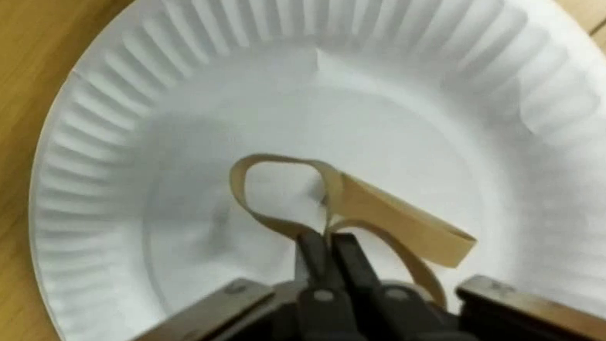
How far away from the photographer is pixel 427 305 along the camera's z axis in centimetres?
12.1

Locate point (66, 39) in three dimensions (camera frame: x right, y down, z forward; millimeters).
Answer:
(-87, -48, 205)

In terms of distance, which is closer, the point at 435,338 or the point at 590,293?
the point at 435,338

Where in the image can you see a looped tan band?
(274, 222)

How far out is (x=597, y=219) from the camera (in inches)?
8.35

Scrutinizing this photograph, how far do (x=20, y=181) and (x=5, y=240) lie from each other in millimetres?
29

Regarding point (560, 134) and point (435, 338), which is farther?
point (560, 134)

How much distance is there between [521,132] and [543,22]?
0.120 ft

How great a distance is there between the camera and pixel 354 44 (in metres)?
0.202

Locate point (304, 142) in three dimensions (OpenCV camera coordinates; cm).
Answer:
(0.0, -1.0, 21.4)

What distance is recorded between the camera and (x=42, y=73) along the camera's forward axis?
20.8cm

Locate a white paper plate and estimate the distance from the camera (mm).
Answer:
[86, 244], 220 mm

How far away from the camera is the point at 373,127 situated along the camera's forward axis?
0.699 feet

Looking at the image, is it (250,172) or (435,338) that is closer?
(435,338)

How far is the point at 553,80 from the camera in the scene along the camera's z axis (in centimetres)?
20.2

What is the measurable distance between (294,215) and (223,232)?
1.15 inches

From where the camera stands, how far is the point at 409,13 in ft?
0.648

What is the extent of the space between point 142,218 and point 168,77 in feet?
0.195

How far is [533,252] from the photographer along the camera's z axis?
22.3 centimetres
